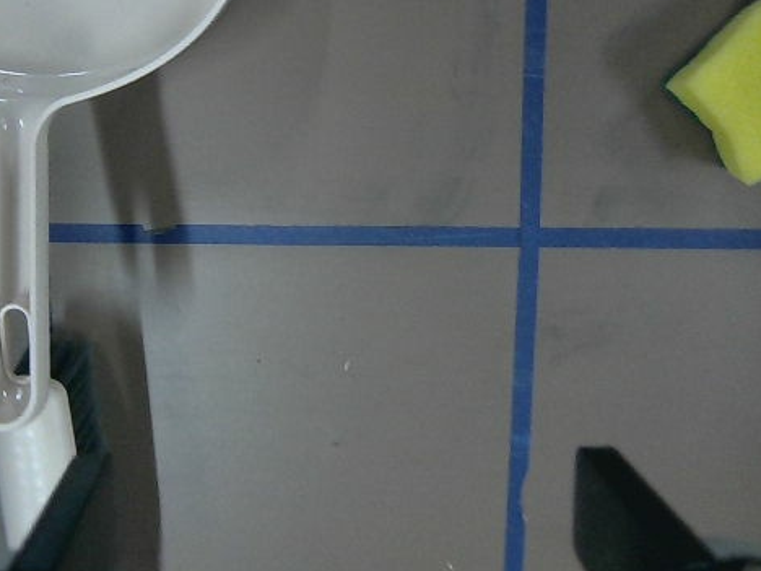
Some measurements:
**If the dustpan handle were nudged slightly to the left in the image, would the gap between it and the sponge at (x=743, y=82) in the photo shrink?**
No

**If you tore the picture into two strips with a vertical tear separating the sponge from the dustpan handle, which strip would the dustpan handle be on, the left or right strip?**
Left

